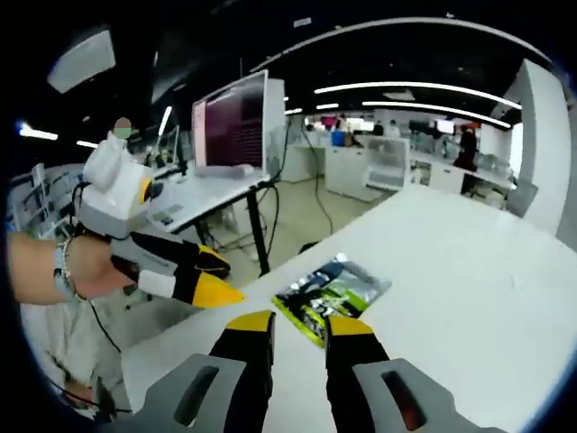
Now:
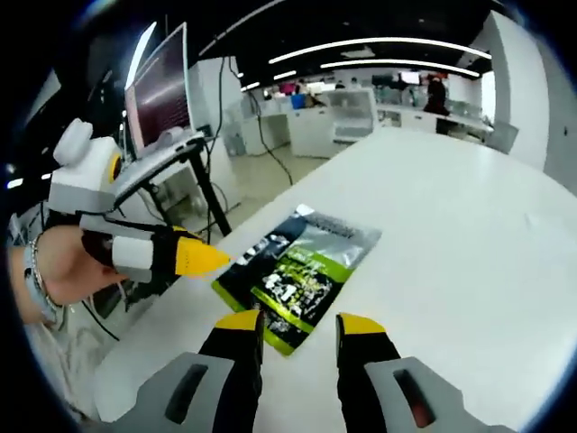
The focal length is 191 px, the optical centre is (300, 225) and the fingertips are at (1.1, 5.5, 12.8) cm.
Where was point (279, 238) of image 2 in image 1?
[323, 275]
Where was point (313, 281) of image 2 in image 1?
[342, 308]
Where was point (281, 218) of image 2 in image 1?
[324, 261]
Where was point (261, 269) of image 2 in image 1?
[309, 295]
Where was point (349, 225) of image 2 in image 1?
[371, 275]
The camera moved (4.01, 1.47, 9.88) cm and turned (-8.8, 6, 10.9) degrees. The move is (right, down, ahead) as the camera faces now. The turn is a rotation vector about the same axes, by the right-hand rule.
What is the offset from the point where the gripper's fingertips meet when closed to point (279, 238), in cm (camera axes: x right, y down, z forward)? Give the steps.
In image 1: (323, 275)
Lens distortion: small
With the camera's turn undone = (323, 275) rotated by (8.8, -6, -10.9) degrees = (309, 241)
Disparity in x = 309 - 279 = 30 px
Pixels from centre = 309 - 300 = 9 px
Depth = (focal length × move right - pixels from centre × move ahead) / disparity = (191 × 4.01 - 9 × 9.88) / 30 = (765.91 - 88.92) / 30 = 676.99 / 30 = 22.6 cm
Right of the camera = (x - centre x) × depth / focal length = (279 - 300) × 22.6 / 191 = -2.5 cm
Down from the camera = (y - centre y) × depth / focal length = (238 - 225) × 22.6 / 191 = 1.5 cm
Offset = (right, down, depth) - fingertips = (-2.5, 1.5, 22.6) - (1.1, 5.5, 12.8) = (-3.6, -4.0, 9.8) cm
Between the fingers? no
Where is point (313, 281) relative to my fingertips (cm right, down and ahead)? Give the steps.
In image 1: (342, 308)
Lens distortion: too large to triangulate
Depth by eye ≈ 16.7 cm
Right of the camera ≈ 1.2 cm
Down from the camera ≈ 5.1 cm
Offset = (right, down, depth) - fingertips = (1.2, 5.1, 16.7) - (1.1, 5.5, 12.8) = (0.1, -0.4, 3.9) cm
Between the fingers? no
